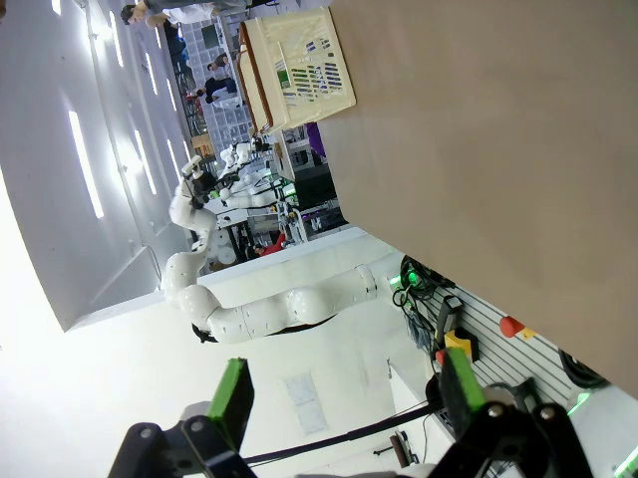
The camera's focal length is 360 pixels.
Prompt: Which of these is closer to the viewer: the point at (297, 262) or the point at (363, 453)?
Response: The point at (297, 262).

Prompt: Where along the depth axis is the point at (542, 276), counting from the camera, in m?
Response: About 0.38m.

Prompt: What's the distance to the point at (157, 14) from the camera position, in m?
Response: About 2.67m.

